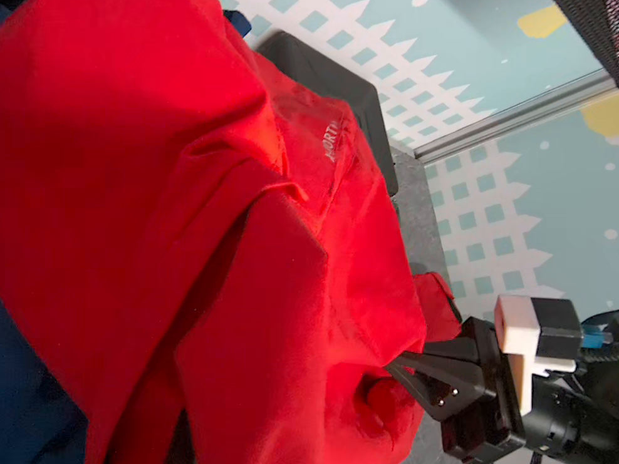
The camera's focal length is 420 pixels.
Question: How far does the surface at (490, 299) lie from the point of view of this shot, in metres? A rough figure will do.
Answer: approximately 0.90 m

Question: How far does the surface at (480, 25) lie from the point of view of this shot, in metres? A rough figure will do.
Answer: approximately 0.66 m

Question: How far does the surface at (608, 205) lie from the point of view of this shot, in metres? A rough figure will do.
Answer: approximately 0.81 m

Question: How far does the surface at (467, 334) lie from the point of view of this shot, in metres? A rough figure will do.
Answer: approximately 0.42 m

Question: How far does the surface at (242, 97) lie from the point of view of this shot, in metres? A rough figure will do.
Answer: approximately 0.11 m

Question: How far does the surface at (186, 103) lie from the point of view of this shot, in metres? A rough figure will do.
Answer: approximately 0.11 m

